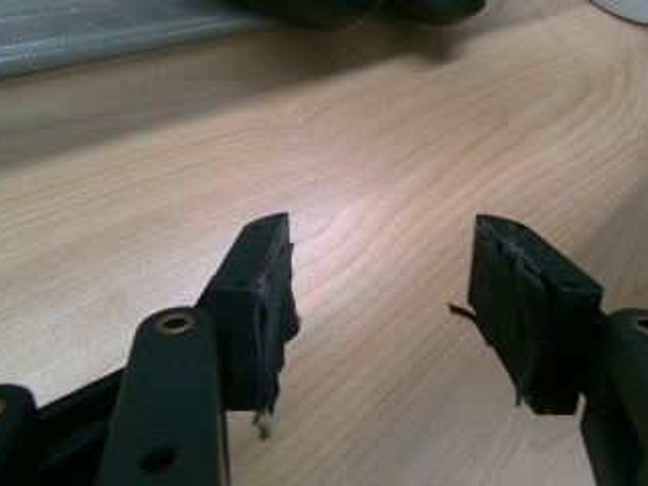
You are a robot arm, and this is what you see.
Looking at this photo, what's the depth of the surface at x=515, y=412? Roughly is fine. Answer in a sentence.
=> In camera coordinates, the surface at x=515, y=412 has a depth of 18 centimetres.
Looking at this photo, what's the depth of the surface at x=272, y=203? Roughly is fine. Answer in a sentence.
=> In camera coordinates, the surface at x=272, y=203 has a depth of 19 centimetres.
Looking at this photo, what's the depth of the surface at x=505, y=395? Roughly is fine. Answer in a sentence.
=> In camera coordinates, the surface at x=505, y=395 has a depth of 19 centimetres.
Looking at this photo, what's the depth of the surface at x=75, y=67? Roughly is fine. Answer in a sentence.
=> In camera coordinates, the surface at x=75, y=67 has a depth of 18 centimetres.
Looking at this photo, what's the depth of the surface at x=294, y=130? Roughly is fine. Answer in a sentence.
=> In camera coordinates, the surface at x=294, y=130 has a depth of 21 centimetres.
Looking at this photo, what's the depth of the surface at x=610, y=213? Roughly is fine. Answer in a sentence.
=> In camera coordinates, the surface at x=610, y=213 has a depth of 28 centimetres.
